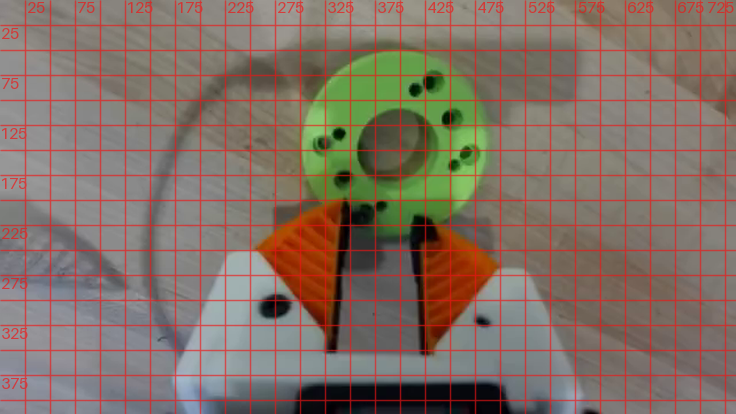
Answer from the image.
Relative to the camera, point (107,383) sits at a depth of 23.2 centimeters.
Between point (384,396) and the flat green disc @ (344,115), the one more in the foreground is point (384,396).
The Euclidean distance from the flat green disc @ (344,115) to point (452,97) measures 4.9 centimeters.
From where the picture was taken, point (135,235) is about 21.3 centimeters away.
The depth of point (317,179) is 19.2 centimeters.
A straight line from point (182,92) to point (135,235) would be 7.7 centimeters long.
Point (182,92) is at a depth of 19.8 centimeters.
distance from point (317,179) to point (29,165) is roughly 13.9 centimeters
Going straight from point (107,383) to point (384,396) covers 20.5 centimeters.
